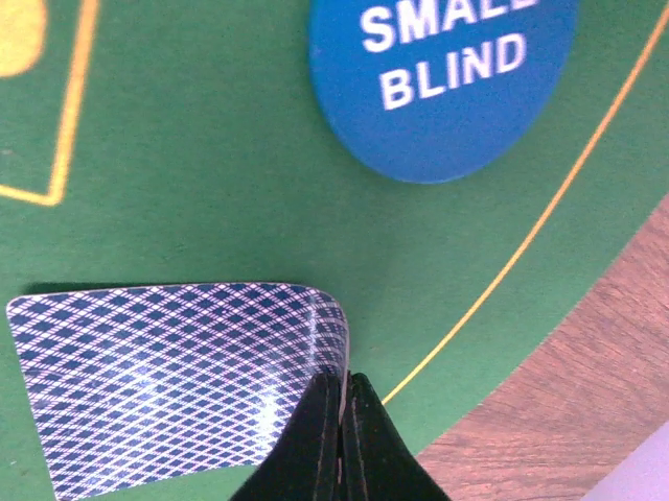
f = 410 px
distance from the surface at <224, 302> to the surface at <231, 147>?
It comes to 3.2 cm.

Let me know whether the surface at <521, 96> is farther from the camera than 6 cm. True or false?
True.

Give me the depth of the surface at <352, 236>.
It's roughly 8.6 cm from the lens.

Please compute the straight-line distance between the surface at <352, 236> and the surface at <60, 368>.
Somewhere around 6.4 cm.

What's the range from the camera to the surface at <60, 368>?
I'd estimate 8.0 cm.

